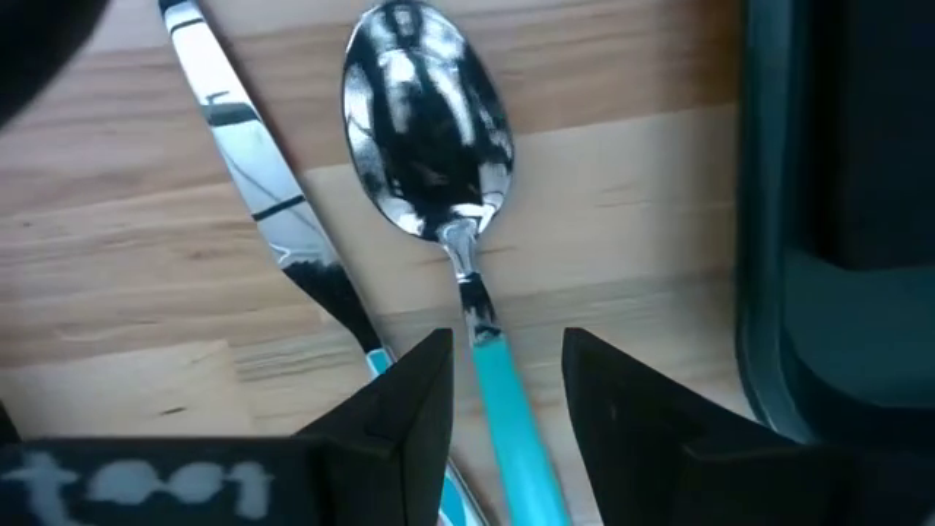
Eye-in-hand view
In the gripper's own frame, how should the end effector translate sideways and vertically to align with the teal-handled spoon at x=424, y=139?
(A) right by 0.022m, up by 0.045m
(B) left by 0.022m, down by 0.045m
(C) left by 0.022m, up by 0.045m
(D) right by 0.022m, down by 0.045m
(C)
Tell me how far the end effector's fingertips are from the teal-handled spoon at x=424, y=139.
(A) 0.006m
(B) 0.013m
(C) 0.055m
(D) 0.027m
(C)
